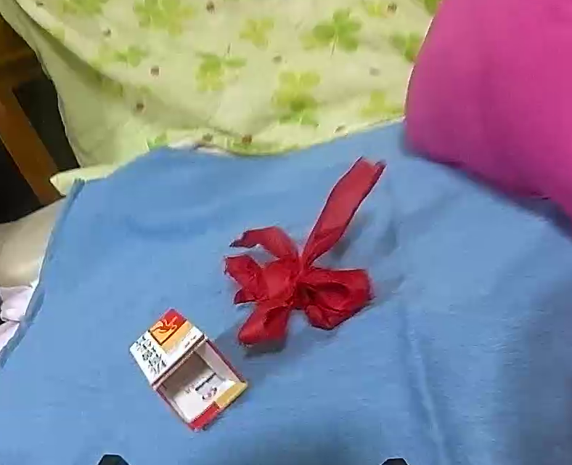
Question: is the solid red ribbon bow at (299, 285) further away than 0.2m from cam
Answer yes or no.
Answer: yes

Question: is the spot at (66, 393) further away than 0.2m from cam
Answer yes or no.
Answer: yes

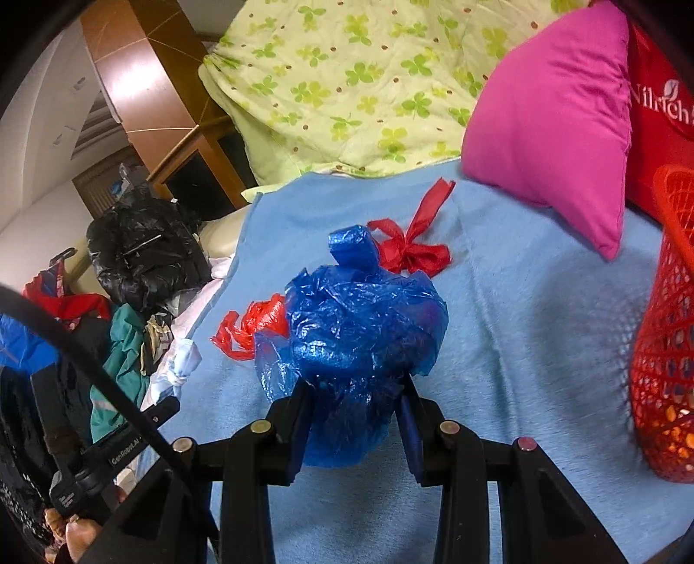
Question: is the blue plastic bag at (360, 321) further away than 0.22m from cam
Answer yes or no.
Answer: no

Question: is the spot at (401, 519) further away than 0.09m from cam
Answer yes or no.
Answer: yes

